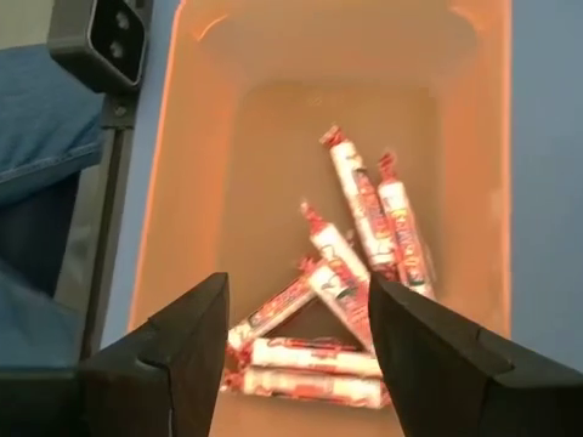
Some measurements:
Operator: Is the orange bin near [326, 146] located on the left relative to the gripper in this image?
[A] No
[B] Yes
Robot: A
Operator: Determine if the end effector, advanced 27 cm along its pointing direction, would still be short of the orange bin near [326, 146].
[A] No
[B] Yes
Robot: A
